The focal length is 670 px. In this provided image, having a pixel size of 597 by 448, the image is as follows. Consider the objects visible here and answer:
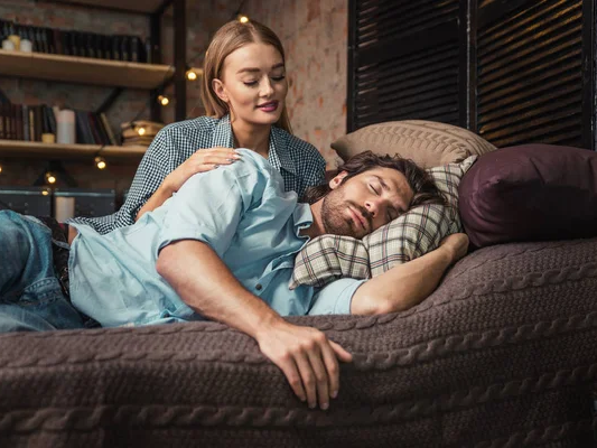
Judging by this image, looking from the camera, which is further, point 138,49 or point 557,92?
point 138,49

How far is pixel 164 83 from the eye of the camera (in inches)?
170

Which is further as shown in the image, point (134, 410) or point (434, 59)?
point (434, 59)

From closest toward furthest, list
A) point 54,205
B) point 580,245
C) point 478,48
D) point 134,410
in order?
point 134,410 → point 580,245 → point 478,48 → point 54,205

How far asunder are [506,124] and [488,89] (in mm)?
187

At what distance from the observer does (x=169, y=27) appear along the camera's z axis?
4521 mm

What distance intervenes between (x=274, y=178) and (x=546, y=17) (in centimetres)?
127

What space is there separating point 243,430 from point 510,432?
1.60 ft

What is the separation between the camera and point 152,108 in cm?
446

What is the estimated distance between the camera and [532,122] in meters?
2.27

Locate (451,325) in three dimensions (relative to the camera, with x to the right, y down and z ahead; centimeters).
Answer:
(25, 17, 111)

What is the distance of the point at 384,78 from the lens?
123 inches

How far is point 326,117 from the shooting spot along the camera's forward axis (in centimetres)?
381

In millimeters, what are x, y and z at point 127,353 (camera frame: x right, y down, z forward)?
(-231, 174, 902)

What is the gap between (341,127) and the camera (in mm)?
3667

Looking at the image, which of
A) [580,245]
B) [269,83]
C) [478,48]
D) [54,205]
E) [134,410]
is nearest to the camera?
[134,410]

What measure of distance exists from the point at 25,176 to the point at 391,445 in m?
3.71

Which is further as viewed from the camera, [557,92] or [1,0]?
[1,0]

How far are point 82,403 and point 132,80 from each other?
3.63 metres

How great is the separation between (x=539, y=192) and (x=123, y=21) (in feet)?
12.3

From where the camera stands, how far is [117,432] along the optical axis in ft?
2.88

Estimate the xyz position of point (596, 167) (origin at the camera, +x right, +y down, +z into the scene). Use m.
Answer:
(0.59, -0.11, 1.33)

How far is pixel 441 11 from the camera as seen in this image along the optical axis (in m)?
2.81
